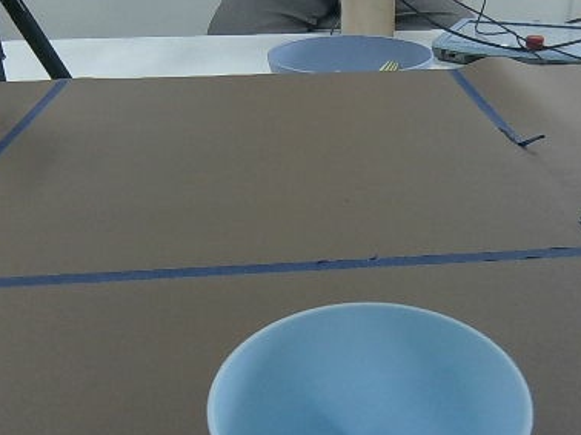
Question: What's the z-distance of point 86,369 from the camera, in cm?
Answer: 32.5

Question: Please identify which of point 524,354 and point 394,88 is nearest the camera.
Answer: point 524,354

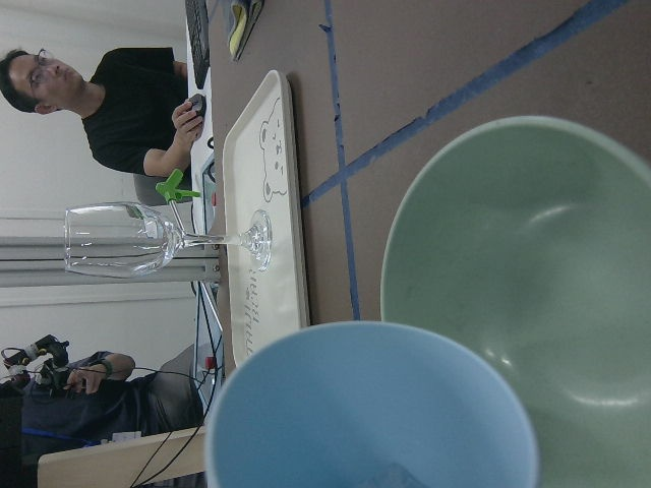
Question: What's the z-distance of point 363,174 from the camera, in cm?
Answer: 34.6

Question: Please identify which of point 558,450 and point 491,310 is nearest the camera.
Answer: point 558,450

